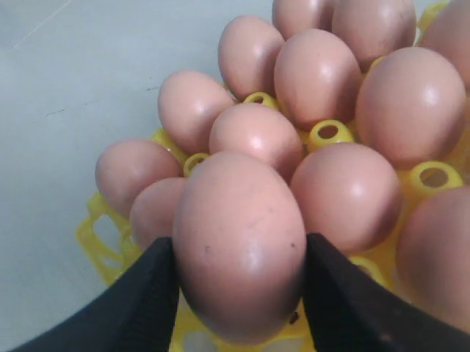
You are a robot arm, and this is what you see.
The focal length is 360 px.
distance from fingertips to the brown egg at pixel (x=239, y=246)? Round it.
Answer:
3 cm.
